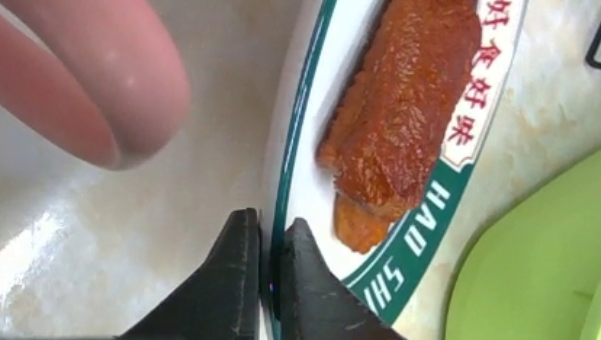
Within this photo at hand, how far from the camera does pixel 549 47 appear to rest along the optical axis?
0.34 meters

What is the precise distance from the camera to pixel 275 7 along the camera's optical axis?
0.20m

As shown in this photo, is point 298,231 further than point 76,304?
No

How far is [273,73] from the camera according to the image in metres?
0.21

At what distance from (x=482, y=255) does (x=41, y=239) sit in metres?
0.21

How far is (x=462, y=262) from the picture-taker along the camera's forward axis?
12.36 inches

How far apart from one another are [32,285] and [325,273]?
3.77 inches

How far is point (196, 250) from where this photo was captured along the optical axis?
0.653 ft

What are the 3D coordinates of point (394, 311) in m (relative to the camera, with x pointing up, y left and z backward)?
(-0.055, -0.036, -0.250)

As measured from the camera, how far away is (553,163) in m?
0.36

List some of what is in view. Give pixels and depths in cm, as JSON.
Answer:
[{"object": "pink handle", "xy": [64, 44], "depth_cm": 7.1}]

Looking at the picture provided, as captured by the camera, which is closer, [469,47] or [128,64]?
[128,64]

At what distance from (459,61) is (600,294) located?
0.10 m

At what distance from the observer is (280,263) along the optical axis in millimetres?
115

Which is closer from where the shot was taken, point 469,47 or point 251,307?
point 251,307

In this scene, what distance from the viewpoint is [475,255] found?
30.3 centimetres

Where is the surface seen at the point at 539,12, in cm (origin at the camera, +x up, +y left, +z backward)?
(8.1, -12.2, -32.4)

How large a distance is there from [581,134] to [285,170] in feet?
1.03
